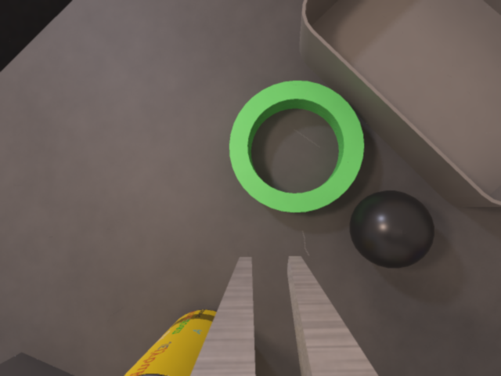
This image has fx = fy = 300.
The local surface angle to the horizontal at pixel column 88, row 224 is 0°.
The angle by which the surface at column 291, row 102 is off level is 88°.
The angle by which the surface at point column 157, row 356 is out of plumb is 0°.
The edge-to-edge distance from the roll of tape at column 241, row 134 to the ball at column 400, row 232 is 1.3 cm.
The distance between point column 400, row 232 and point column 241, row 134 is 13.6 cm.
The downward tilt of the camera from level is 82°.
